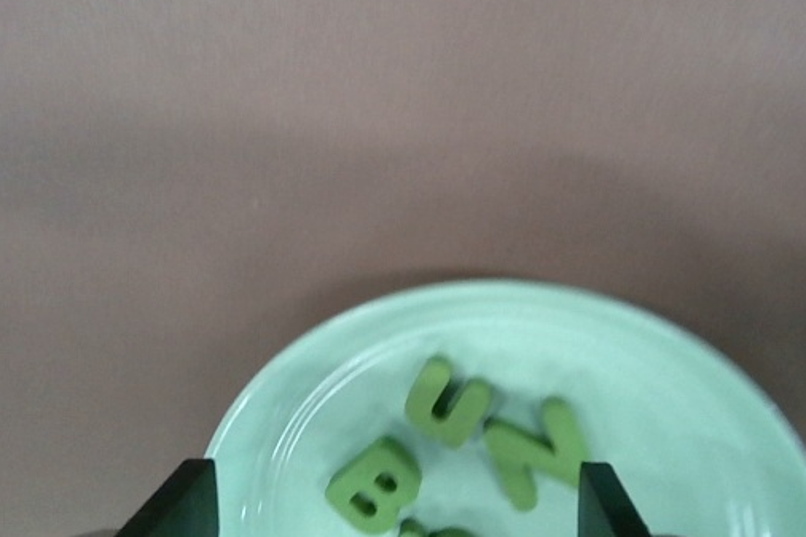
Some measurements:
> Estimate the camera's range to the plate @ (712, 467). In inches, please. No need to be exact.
About 8 in
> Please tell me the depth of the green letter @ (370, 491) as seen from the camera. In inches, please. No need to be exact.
About 8 in
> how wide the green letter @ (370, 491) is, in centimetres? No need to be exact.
About 2 cm
